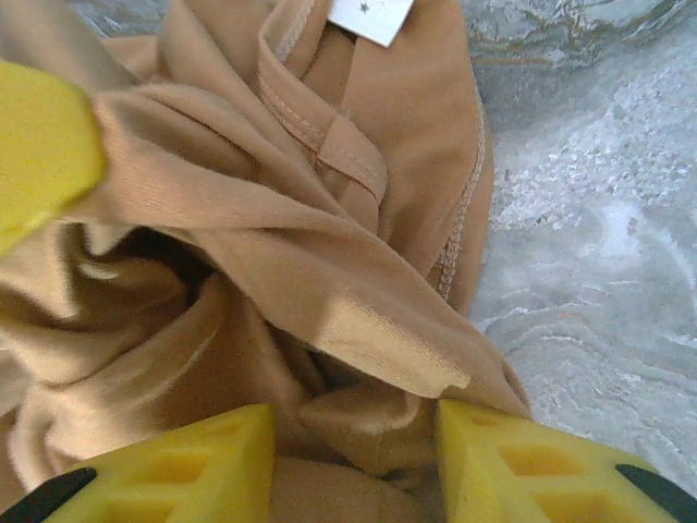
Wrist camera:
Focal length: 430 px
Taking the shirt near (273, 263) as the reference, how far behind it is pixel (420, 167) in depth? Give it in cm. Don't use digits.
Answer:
Five centimetres
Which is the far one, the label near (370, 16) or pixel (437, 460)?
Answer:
The label near (370, 16)
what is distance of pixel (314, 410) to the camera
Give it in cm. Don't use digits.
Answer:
Nine centimetres
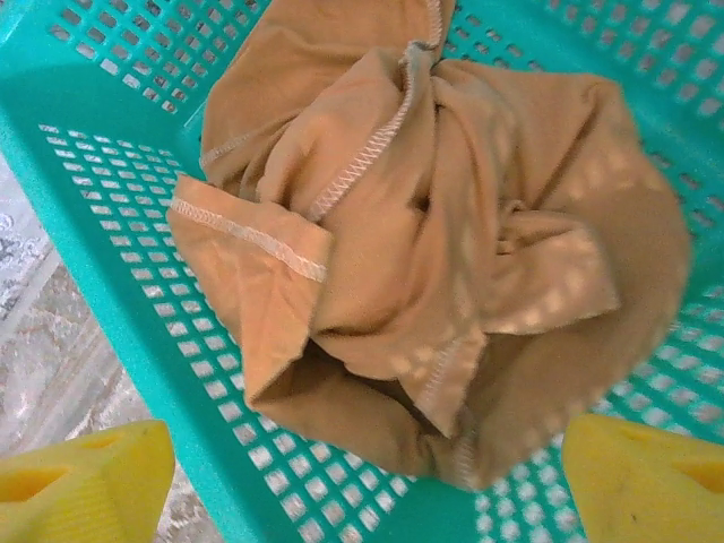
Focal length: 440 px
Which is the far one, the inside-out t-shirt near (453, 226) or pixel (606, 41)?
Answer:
Pixel (606, 41)
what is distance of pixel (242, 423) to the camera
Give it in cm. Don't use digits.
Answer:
Seventeen centimetres
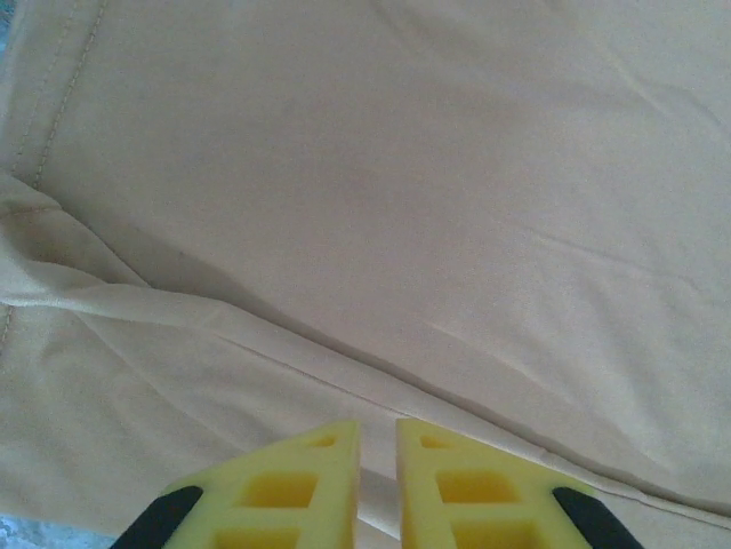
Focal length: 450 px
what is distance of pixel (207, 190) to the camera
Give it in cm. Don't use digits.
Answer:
Fourteen centimetres
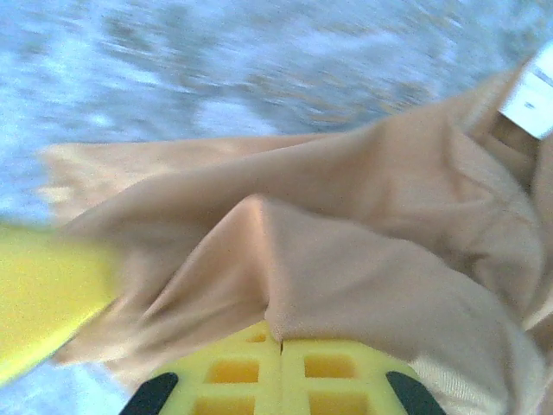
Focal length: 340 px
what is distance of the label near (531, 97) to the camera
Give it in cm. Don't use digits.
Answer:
Fourteen centimetres
